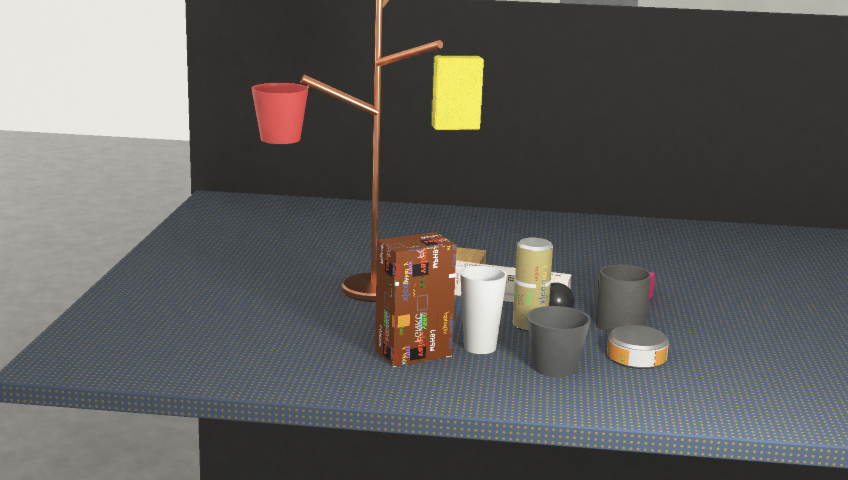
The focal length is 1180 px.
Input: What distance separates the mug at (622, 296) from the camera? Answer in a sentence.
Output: The photo places the mug at (622, 296) at a depth of 175 cm.
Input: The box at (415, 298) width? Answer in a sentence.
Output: In reality, the box at (415, 298) is 11 cm wide.
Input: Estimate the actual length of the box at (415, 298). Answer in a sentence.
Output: The true length of the box at (415, 298), not its pixel size, is 18 cm.
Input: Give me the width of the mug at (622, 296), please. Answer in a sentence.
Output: The physical width of the mug at (622, 296) comes out to 7 cm.
